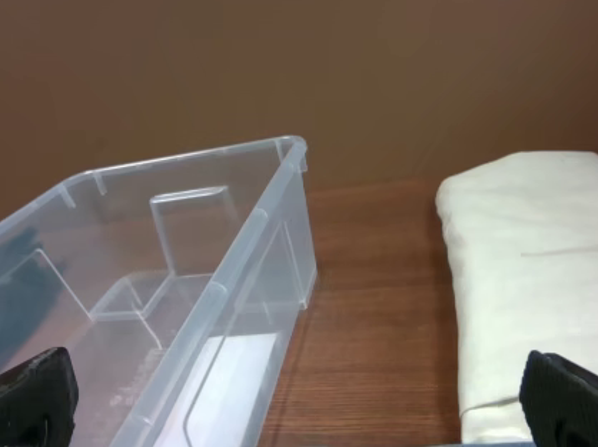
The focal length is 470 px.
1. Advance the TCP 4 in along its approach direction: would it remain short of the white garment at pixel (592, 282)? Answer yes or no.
Yes
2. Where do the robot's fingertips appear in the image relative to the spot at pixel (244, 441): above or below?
Above
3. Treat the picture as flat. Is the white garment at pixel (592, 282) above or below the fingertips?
Above
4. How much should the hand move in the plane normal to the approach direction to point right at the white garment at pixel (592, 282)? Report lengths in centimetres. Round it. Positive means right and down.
(19, 10)
